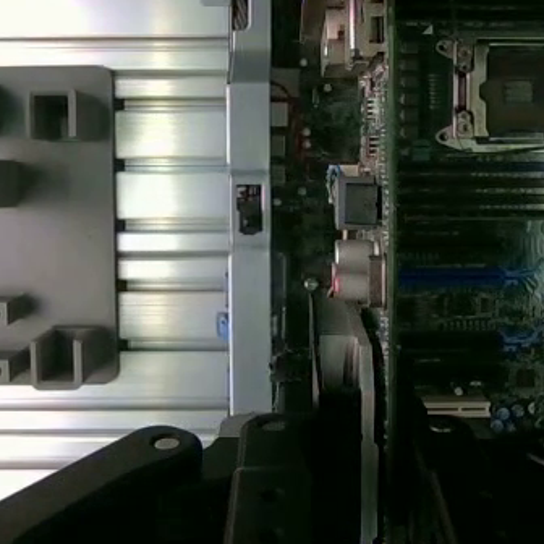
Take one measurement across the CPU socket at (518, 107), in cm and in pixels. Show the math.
True size ≈ 7.1 cm
Endpoints: (518, 33), (518, 148)
Apparent size = 148 - 33 = 115 px
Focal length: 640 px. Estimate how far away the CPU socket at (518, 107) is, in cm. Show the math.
Depth = focal length × true size / apparent size = 640 × 7.1 / 115 = 39.5 cm
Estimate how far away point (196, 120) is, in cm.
41.4
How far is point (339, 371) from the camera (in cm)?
13.1
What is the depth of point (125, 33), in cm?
41.3
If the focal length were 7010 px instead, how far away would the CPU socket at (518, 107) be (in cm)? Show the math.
Depth = focal length × true size / apparent size = 7010 × 7.1 / 115 = 432.8 cm
